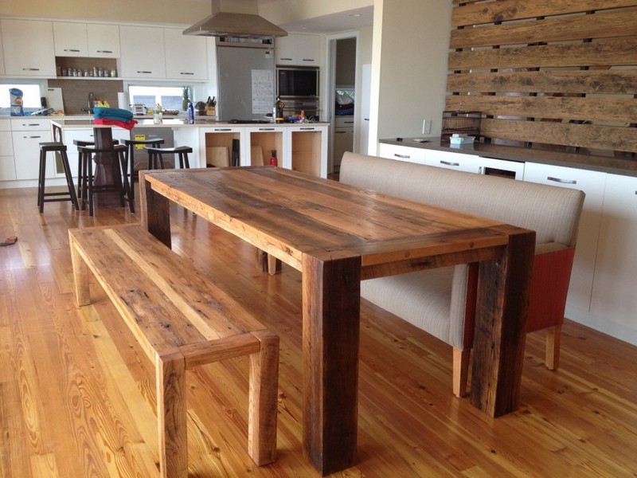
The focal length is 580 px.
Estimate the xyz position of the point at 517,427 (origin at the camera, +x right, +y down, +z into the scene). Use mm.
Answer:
(731, 690, 2127)

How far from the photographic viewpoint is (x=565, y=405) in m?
2.29

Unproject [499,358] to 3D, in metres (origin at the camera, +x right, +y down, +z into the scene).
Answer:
(0.66, 0.44, 2.13)

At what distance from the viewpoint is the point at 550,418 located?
2189 millimetres

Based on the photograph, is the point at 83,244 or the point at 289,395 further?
the point at 83,244

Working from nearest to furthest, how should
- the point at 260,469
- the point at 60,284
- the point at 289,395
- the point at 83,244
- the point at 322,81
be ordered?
the point at 260,469 → the point at 289,395 → the point at 83,244 → the point at 60,284 → the point at 322,81

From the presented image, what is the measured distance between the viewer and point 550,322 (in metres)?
2.48

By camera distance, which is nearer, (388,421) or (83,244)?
(388,421)

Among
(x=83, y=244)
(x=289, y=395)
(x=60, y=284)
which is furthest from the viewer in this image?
(x=60, y=284)

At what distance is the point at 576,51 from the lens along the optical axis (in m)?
3.62

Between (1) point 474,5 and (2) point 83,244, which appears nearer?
(2) point 83,244

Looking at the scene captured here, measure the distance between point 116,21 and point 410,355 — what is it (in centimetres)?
664

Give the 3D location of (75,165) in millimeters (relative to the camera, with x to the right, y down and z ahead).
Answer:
(-2939, -890, 7012)

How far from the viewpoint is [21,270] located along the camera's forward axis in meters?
3.82

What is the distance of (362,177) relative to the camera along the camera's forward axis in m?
3.60

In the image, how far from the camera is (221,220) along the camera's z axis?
7.71 ft

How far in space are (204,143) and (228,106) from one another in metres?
2.34

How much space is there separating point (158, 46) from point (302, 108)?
86.9 inches

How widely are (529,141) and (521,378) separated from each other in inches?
87.5

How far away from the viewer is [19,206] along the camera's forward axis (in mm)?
5906

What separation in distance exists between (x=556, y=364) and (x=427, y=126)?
8.82ft

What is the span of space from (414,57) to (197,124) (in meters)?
2.49

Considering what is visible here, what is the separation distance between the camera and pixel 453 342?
2262 millimetres
